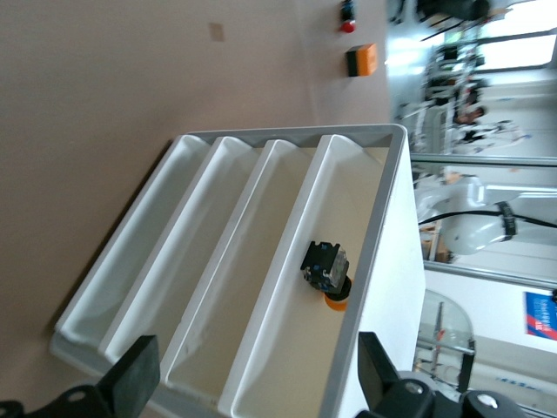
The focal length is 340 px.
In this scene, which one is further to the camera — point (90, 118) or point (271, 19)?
point (271, 19)

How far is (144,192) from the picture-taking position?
38.3 cm

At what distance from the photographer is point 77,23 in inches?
12.45

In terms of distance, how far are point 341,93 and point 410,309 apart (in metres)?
0.683

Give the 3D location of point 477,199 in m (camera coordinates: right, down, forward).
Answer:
(0.487, -0.032, 0.831)

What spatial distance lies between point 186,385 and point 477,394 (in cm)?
22.6

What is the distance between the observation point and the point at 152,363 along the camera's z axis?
144 mm

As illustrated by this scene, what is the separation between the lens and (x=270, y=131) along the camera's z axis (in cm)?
36.7

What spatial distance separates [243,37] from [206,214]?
1.079 ft

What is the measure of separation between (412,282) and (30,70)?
0.444 m

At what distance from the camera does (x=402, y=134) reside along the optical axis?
30.0 cm

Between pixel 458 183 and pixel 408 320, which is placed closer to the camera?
pixel 408 320

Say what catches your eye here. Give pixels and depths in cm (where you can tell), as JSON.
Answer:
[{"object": "button", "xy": [327, 273], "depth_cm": 28.5}, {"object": "topmost drawer", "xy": [348, 201]}]

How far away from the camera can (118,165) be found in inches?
14.47

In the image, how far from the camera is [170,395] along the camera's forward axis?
25.1 cm

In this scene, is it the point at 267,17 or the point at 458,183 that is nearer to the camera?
the point at 267,17

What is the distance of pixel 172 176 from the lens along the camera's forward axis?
0.406m

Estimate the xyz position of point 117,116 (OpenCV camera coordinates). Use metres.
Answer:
(-0.177, -0.104, 0.360)
